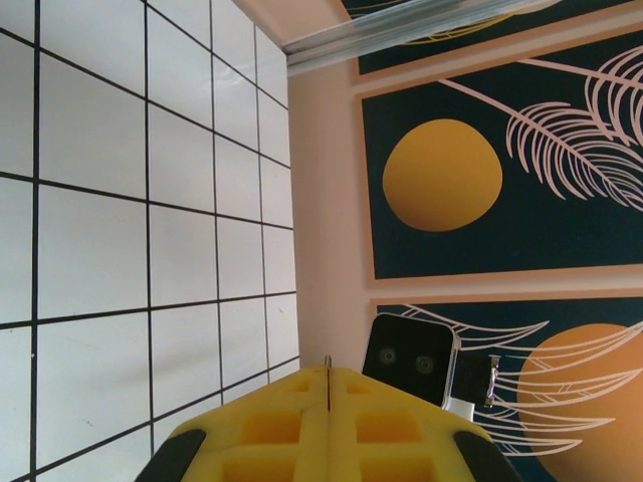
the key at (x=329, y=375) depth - 3.3 in
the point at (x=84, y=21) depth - 12.8 in
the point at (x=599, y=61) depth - 21.5 in
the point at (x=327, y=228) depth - 26.8 in
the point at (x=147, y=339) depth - 14.1 in
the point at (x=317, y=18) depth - 25.1 in
